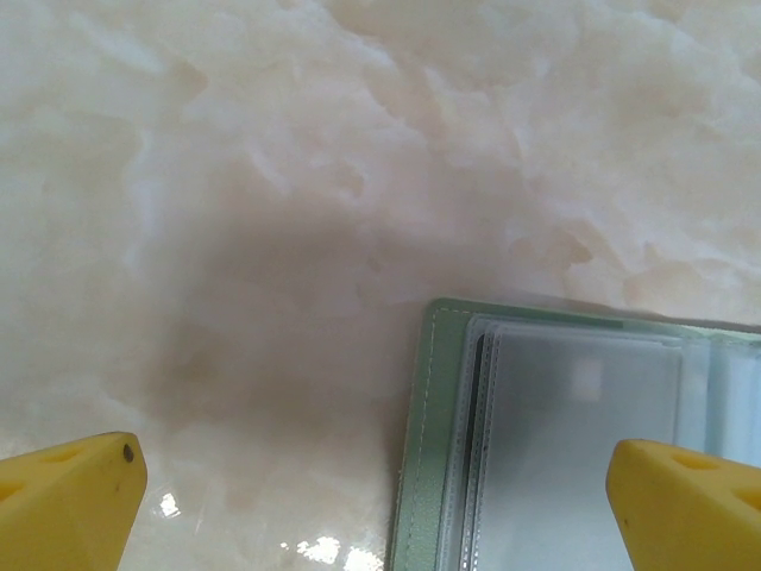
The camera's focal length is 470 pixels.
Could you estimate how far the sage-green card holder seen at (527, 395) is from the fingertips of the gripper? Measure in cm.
approx. 5.8 centimeters

